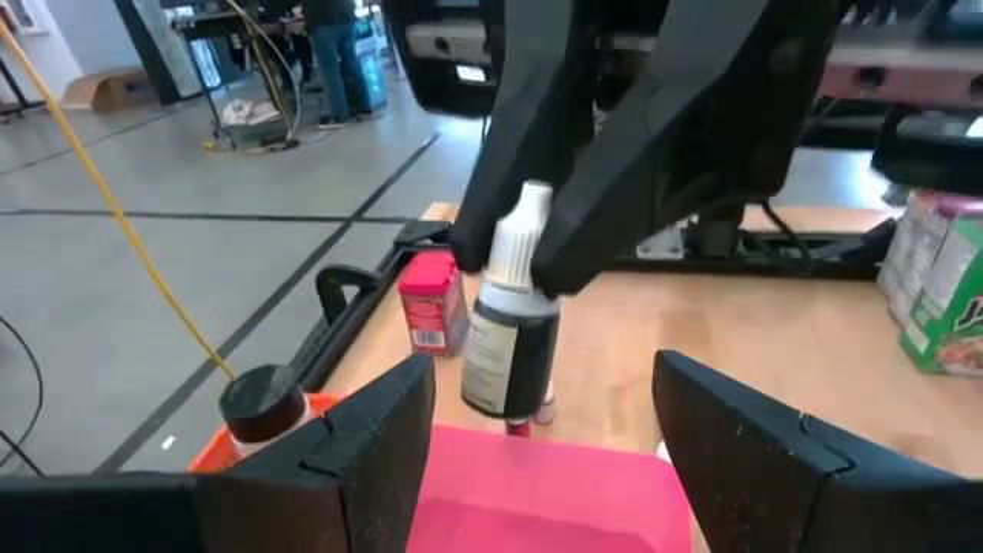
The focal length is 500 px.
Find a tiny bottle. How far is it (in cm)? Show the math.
Position in the image: (510, 344)
Opposite edges: (497, 416), (538, 182)
Span in pixels = sqrt((538 - 497)**2 + (416 - 182)**2) = 238 px
Actual span ~ 5.1 cm
Depth = focal length * actual span / span in pixels = 500 * 5.1 / 238 = 10.7 cm
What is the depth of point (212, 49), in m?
4.278
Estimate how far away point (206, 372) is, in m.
1.720
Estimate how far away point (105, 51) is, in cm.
522.2
